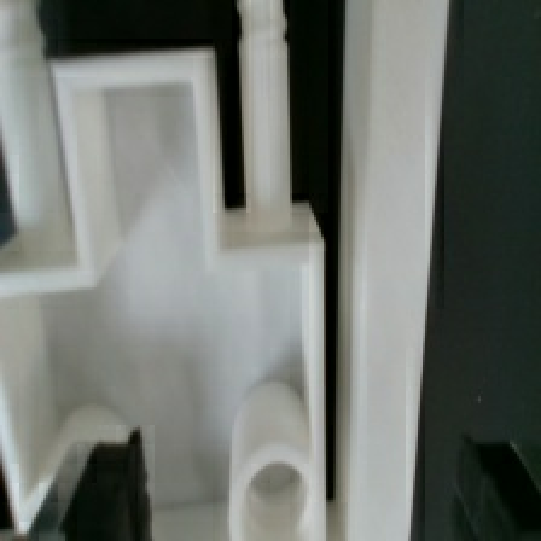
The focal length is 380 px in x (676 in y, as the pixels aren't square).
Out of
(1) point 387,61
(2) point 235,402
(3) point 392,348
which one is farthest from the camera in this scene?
(2) point 235,402

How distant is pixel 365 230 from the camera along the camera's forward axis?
10.7 cm

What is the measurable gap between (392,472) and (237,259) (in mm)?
66

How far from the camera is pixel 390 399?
0.400ft

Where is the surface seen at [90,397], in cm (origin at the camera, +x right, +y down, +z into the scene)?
(-6.8, 2.7, 14.2)

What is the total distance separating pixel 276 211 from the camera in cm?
12.3

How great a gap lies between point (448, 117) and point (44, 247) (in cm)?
13.5

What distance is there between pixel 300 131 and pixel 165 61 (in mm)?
45

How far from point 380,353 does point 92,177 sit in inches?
3.61

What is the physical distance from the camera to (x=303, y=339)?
0.471 ft

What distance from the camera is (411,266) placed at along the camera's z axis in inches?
4.32

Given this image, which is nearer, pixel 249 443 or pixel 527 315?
pixel 249 443

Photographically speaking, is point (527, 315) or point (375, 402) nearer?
point (375, 402)

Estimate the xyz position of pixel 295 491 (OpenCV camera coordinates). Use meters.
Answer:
(0.008, 0.048, 0.144)

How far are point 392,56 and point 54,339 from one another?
12.4 centimetres

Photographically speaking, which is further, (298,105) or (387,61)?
(298,105)

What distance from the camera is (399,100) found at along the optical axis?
9.9cm

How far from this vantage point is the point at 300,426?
0.425 ft

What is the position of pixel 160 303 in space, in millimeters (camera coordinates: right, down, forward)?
(-41, 8, 139)

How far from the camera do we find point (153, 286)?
137 millimetres

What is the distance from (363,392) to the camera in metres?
0.121

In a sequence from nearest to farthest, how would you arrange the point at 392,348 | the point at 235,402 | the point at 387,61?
the point at 387,61, the point at 392,348, the point at 235,402
